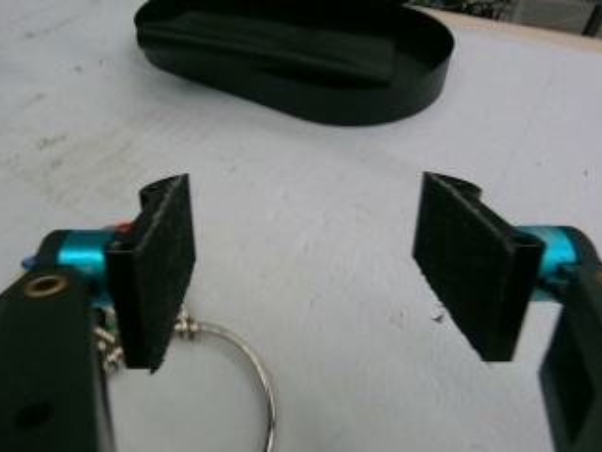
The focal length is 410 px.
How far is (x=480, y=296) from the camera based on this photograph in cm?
8.6

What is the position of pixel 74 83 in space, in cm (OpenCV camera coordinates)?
(-20.2, -12.7, 35.0)

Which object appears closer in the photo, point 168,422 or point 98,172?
point 168,422

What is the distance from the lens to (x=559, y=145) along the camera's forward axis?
276mm

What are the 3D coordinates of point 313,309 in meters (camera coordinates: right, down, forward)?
(0.005, 0.040, 0.196)

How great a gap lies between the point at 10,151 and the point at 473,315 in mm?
326

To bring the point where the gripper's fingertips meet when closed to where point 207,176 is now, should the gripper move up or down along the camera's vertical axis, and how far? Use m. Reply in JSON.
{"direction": "up", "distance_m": 0.039}

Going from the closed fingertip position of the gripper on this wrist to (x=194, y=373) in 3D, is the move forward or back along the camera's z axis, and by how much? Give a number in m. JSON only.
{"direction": "forward", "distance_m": 0.063}

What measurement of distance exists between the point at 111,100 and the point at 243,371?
0.262m

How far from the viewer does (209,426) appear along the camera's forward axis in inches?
6.34

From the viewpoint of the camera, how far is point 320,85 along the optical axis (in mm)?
291

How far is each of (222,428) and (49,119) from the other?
0.282 metres

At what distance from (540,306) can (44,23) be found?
0.549 m

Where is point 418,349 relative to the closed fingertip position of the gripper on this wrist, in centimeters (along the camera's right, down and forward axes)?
(5.0, 4.8, 7.0)

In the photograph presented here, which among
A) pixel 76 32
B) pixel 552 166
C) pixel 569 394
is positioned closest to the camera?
pixel 569 394

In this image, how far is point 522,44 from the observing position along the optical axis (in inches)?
14.71

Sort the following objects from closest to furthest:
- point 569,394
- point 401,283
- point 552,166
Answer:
point 569,394
point 401,283
point 552,166

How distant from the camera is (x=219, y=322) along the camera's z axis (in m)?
0.192

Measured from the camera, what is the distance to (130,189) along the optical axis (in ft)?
0.837

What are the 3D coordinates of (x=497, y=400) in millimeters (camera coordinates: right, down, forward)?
(78, 70, 169)

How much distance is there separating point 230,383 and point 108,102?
263 millimetres

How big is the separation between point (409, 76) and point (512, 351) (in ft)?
0.971

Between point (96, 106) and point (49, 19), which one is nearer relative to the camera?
point (96, 106)

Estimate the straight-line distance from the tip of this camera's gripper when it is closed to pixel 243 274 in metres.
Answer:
0.104

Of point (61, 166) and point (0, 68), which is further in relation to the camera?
point (0, 68)

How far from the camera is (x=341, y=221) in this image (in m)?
0.234

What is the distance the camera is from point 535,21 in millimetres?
1839
